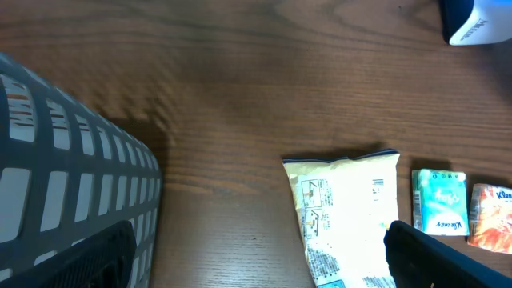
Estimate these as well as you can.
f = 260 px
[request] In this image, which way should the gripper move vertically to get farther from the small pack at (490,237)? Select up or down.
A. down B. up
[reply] B. up
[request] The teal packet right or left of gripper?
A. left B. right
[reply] B. right
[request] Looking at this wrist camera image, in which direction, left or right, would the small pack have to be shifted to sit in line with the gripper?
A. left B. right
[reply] A. left
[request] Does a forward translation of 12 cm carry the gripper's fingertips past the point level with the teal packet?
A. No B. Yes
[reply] A. No
